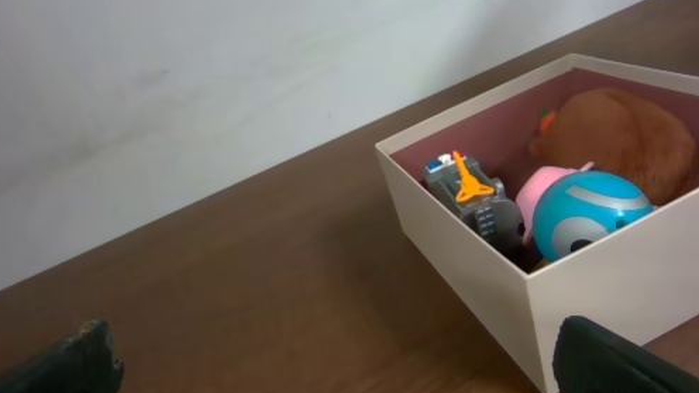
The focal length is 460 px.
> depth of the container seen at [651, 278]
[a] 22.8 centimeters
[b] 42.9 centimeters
[a] 22.8 centimeters
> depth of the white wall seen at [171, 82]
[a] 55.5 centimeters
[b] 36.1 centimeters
[a] 55.5 centimeters
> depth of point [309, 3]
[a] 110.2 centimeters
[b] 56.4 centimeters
[b] 56.4 centimeters
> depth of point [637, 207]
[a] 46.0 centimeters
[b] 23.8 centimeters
[b] 23.8 centimeters
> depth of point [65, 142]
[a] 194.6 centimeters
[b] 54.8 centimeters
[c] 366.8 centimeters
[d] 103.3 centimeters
[b] 54.8 centimeters
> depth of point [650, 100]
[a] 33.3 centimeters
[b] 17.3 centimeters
[a] 33.3 centimeters
